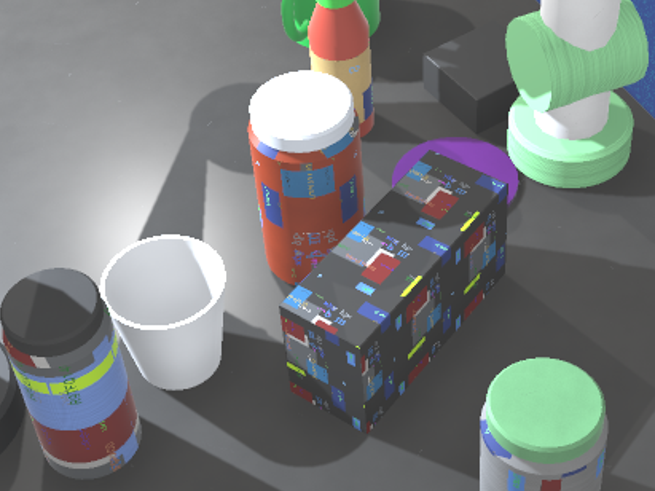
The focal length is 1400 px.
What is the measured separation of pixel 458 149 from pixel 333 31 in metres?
0.139

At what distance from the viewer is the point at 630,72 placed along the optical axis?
3.310ft

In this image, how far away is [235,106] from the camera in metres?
1.158

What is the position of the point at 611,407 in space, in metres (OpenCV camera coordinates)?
(0.185, 0.106, 0.925)

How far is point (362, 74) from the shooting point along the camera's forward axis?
1077mm

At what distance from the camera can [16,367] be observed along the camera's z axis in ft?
2.741

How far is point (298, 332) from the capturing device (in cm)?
89.1

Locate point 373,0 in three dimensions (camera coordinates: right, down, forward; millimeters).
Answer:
(39, -207, 1189)

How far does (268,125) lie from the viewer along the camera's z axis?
0.914 meters

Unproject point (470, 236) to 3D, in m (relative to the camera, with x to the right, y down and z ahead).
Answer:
(0.095, -0.006, 0.929)

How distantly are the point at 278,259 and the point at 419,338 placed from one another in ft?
0.425

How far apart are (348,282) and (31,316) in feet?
0.661

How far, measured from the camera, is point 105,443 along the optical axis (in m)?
0.885

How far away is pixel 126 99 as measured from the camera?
1.173 m

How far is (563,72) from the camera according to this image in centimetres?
98.6
